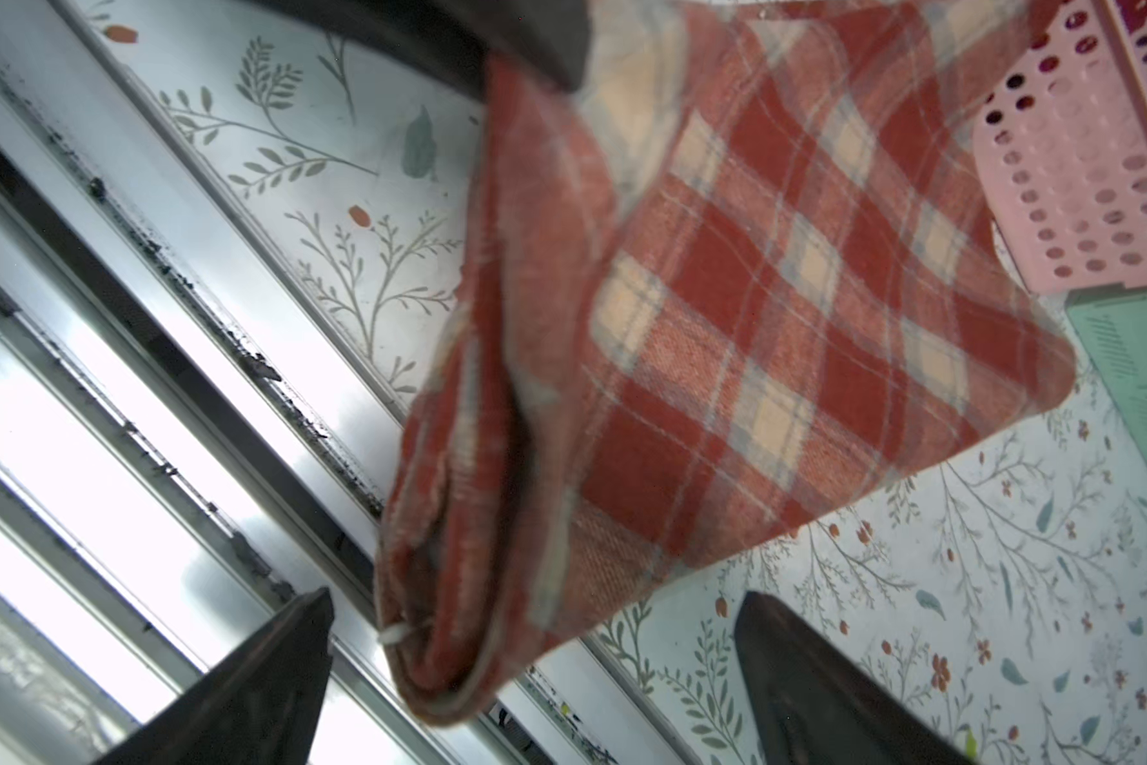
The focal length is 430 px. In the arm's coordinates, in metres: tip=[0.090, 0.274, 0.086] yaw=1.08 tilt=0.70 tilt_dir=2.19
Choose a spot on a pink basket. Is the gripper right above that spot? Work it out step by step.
Pink basket: pixel (1053, 196)
Spot straight below the gripper: (475, 541)
Gap right in the picture ~ 0.393 m
Gap up in the picture ~ 0.198 m
Picture right, in the arm's axes = (cos(yaw), sin(yaw)) = (cos(1.08), sin(1.08)) = (0.471, 0.882)
Picture up, in the arm's axes = (-sin(yaw), cos(yaw)) = (-0.882, 0.471)
Move = gap right * picture right + gap up * picture up = 0.393 * (0.471, 0.882) + 0.198 * (-0.882, 0.471) = (0.010, 0.440) m
New position = tip + move = (0.090, 0.274) + (0.010, 0.440) = (0.100, 0.714) m
Length of the move = sqrt(0.010**2 + 0.440**2) = 0.440 m
Lined up (within 0.02 m)? 0.440 >= 0.02, so no
